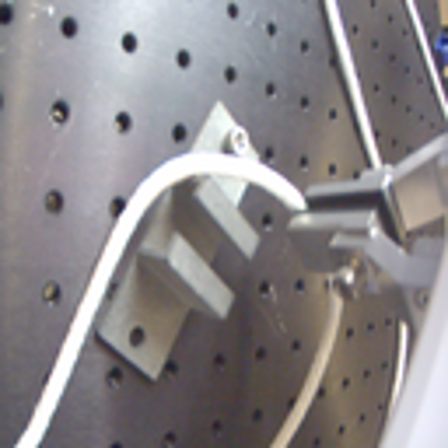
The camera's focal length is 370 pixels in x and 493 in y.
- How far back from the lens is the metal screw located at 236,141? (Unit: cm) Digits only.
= 15.9
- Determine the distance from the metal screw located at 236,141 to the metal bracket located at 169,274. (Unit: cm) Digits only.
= 5.7
